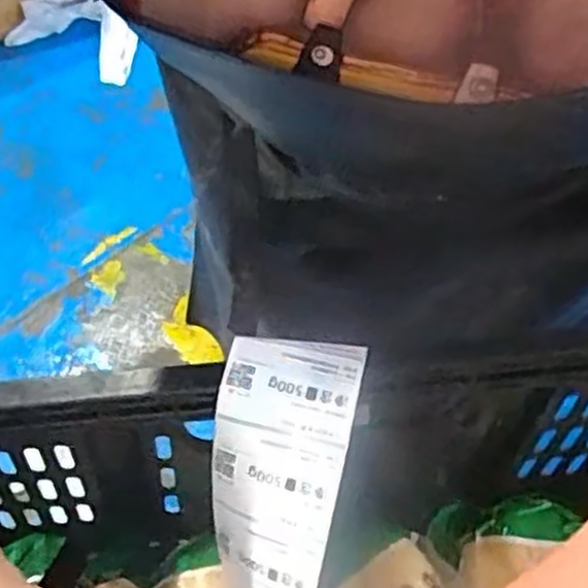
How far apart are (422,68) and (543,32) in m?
0.037

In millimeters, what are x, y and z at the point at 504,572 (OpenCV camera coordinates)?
(121, 161, 485)

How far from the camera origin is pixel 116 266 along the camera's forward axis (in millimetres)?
1516

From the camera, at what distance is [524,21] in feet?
0.807

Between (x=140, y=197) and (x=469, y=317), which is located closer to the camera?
(x=469, y=317)

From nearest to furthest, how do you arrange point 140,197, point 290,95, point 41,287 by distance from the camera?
point 290,95 < point 41,287 < point 140,197

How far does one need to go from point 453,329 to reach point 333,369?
1.009 ft

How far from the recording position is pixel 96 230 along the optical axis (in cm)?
158.2

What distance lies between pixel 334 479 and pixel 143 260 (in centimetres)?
122.0

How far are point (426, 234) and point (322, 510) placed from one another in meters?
0.351

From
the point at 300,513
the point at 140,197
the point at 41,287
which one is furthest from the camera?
the point at 140,197

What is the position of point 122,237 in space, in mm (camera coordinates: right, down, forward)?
(-334, -109, 1574)

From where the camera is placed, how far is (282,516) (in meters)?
0.362

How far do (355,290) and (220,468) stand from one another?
1.040 ft

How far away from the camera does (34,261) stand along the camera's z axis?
152.1 cm

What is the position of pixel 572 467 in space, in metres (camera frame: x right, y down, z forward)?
(0.164, 0.104, 0.506)

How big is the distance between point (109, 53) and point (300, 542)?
176.4 centimetres

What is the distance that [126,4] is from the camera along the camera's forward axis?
0.279 m

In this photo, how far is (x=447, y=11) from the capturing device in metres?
0.253

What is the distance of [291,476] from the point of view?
364 millimetres

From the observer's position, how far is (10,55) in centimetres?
189.5

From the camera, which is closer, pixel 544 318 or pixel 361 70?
pixel 361 70

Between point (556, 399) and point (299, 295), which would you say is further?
point (299, 295)
